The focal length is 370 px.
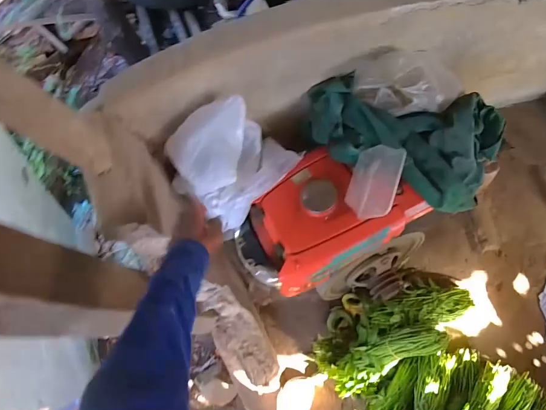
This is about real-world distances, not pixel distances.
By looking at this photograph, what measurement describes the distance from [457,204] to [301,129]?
1.453 ft

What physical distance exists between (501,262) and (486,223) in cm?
19.9

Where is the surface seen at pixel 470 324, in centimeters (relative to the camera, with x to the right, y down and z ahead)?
(70.2, 40.9, 113.4)

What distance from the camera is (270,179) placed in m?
0.855

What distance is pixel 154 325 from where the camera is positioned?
0.416 meters

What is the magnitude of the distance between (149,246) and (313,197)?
1.288 feet

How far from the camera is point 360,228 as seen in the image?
2.692ft

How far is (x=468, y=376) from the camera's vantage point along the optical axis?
38.53 inches

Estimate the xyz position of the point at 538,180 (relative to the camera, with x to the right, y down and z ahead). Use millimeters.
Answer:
(1154, -168, 1343)

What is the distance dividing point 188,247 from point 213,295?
18.75 inches

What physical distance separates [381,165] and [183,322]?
560mm

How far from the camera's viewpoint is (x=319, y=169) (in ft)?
2.868

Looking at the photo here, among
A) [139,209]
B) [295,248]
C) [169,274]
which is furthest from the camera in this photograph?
[295,248]

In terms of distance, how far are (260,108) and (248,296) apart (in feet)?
2.222

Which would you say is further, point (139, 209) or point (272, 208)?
point (272, 208)

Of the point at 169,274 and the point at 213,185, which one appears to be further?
the point at 213,185

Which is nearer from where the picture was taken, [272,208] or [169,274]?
[169,274]

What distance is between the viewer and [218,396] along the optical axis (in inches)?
50.81

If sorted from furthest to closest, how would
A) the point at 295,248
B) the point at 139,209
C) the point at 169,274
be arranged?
the point at 295,248, the point at 139,209, the point at 169,274

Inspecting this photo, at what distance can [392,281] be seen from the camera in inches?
40.19

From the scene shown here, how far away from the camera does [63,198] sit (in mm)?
1770

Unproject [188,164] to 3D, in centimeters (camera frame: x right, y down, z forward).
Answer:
(-18.1, -9.0, 78.3)

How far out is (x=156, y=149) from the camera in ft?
2.911
